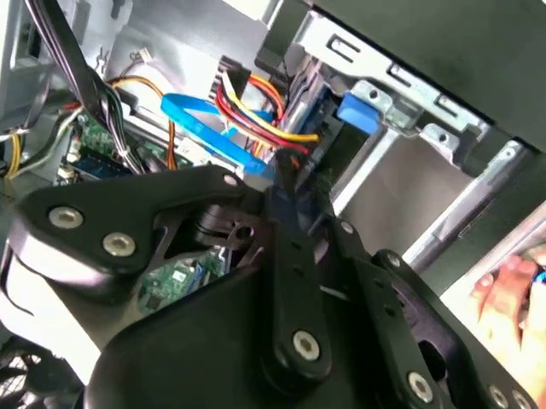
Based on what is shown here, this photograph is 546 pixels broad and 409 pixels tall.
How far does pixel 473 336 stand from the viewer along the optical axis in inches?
3.65

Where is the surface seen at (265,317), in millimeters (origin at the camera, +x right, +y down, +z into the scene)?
(-1, 24, 70)

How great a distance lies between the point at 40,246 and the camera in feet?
0.204

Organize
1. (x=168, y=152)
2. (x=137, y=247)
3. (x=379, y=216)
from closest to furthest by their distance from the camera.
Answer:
1. (x=137, y=247)
2. (x=379, y=216)
3. (x=168, y=152)

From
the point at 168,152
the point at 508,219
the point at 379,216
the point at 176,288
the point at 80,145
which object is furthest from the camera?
the point at 176,288

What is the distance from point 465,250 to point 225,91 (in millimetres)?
129

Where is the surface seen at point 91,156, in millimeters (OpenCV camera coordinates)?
(-161, -42, 301)

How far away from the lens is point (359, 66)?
0.397ft

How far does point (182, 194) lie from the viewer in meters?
0.091

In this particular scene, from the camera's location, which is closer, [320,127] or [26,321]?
[26,321]

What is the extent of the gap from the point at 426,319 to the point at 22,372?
1.228 ft

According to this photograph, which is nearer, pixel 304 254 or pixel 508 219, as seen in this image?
pixel 304 254

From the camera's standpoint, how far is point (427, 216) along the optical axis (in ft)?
0.621

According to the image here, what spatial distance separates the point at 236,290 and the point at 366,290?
3.3 centimetres

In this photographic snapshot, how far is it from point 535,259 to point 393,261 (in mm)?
319

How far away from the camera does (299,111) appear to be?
5.97 inches

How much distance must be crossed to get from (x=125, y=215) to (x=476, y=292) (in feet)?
1.335

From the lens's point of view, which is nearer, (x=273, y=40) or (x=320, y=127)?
(x=273, y=40)

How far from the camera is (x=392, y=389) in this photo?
0.063 meters

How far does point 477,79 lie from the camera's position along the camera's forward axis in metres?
0.118

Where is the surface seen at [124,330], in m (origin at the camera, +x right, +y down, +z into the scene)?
(-0.026, 0.023, 0.060)

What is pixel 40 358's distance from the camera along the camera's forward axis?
32.6cm
